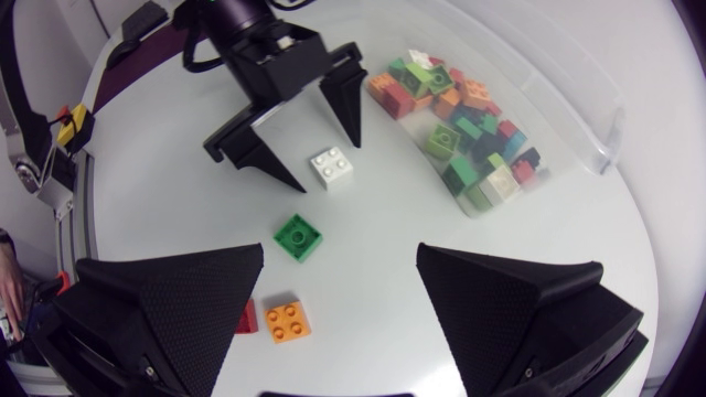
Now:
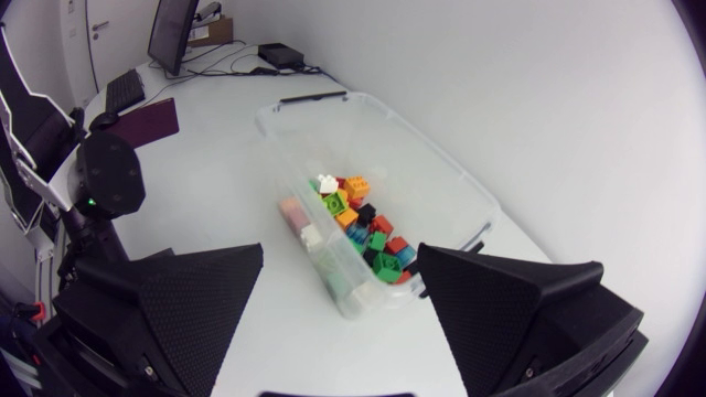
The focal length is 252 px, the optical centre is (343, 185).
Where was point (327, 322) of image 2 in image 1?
[447, 222]
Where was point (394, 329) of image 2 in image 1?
[514, 229]
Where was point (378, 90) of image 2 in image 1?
out of view
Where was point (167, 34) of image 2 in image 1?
out of view
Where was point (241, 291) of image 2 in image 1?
on the gripper
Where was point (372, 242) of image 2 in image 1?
[483, 124]
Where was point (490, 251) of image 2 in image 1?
[579, 154]
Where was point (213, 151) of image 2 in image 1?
hidden
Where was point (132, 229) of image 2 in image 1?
[172, 142]
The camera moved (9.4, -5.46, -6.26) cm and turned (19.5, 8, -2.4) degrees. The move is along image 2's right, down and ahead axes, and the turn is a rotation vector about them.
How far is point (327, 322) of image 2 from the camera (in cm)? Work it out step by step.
In image 1: (447, 222)
Lens distortion: too large to triangulate
Estimated depth ≈ 29.4 cm
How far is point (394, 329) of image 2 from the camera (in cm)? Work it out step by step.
In image 1: (514, 229)
Lens distortion: too large to triangulate
Estimated depth ≈ 29.8 cm
